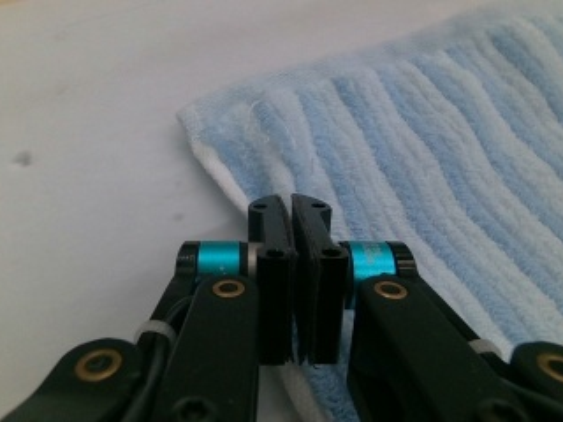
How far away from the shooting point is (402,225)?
125 mm

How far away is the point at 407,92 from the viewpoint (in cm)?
15.6

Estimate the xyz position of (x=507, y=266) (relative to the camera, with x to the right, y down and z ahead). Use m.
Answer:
(0.068, 0.017, 0.121)

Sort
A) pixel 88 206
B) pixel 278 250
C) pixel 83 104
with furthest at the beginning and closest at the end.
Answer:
1. pixel 83 104
2. pixel 88 206
3. pixel 278 250

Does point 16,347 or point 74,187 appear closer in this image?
point 16,347

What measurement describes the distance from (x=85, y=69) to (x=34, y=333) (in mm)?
105

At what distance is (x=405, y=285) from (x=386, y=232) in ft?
0.133

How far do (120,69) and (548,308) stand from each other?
0.554 feet

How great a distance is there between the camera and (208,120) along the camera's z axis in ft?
0.456

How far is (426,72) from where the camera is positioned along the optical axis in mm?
162

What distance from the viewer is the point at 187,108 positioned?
0.142 metres

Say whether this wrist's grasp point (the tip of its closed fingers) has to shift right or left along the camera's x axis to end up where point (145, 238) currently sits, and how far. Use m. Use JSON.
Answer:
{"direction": "left", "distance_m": 0.042}

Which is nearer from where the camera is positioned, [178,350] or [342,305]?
[178,350]

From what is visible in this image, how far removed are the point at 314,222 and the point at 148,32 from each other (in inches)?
5.02

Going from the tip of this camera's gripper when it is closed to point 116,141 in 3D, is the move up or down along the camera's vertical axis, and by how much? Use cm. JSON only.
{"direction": "up", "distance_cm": 3.2}

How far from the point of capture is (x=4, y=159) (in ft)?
0.406

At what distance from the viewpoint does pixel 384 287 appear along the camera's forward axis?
0.075 meters

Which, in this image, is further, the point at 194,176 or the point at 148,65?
the point at 148,65

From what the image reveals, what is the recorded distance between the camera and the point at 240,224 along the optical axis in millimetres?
115

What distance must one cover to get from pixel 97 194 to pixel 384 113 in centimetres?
10.8

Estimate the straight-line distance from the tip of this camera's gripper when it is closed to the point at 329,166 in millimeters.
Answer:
35

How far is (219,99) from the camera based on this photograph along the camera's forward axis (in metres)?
0.145

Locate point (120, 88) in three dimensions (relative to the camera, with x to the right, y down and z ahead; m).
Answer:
(-0.063, -0.048, 0.144)

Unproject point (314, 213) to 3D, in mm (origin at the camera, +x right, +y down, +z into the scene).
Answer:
(8, 1, 92)

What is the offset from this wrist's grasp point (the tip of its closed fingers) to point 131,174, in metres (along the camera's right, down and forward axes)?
(-0.051, -0.020, 0.011)

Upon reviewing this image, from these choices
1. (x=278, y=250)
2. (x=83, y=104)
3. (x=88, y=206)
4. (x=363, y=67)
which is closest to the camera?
(x=278, y=250)

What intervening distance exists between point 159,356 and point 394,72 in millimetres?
145
